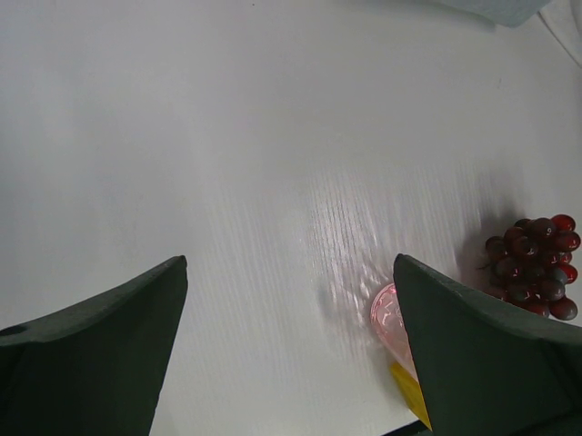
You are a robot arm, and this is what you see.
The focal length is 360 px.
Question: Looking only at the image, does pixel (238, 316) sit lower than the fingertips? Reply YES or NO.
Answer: YES.

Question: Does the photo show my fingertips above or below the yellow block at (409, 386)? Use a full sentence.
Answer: In the photo, the fingertips are above the yellow block at (409, 386).

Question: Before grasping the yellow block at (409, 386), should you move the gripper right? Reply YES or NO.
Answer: YES

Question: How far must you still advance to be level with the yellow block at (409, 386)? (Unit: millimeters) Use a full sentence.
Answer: The forward distance from the fingertips along the tool axis to the yellow block at (409, 386) is 5 mm.

